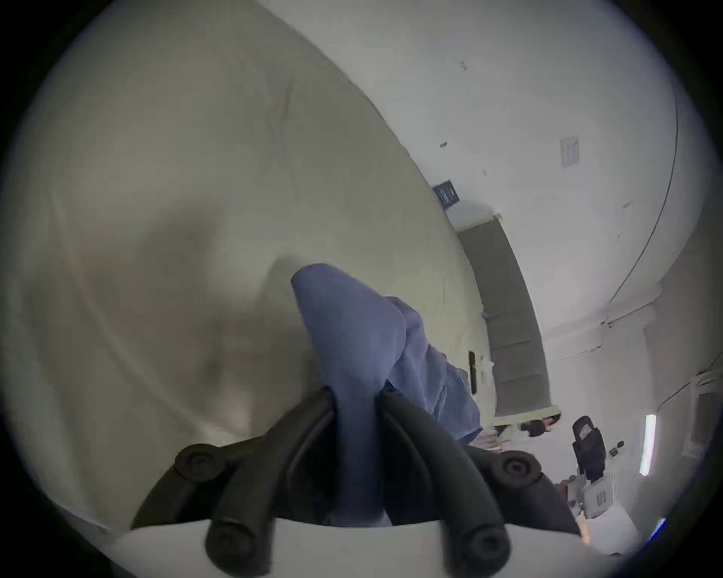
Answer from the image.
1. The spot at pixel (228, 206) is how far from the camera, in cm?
Roughly 14.0 cm.
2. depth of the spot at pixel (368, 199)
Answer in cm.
Close to 33.8 cm.
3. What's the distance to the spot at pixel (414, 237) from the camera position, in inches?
Roughly 19.0 in.
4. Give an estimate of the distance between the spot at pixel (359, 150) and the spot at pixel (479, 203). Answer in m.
1.135 m
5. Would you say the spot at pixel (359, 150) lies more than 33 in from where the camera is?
No
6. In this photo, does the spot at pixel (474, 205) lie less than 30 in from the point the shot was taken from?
No
